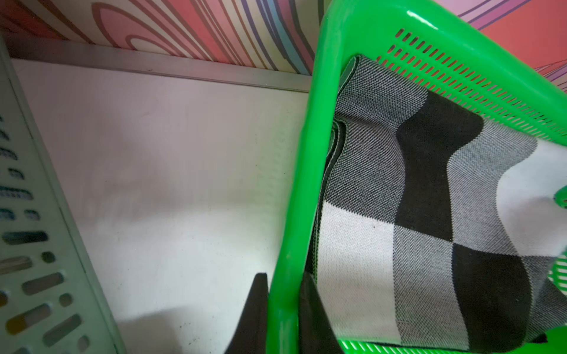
Can you see whether the point at (x=396, y=301) or the point at (x=288, y=265) is farther from the camera? -> the point at (x=396, y=301)
Can you see whether the point at (x=513, y=52) or the point at (x=155, y=173) is farther from the camera? -> the point at (x=513, y=52)
Can you see whether the point at (x=89, y=168) or the point at (x=432, y=166) is farther from the camera? -> the point at (x=432, y=166)
How far is the point at (x=313, y=295) from where the picture was taken? -> 7.7 centimetres
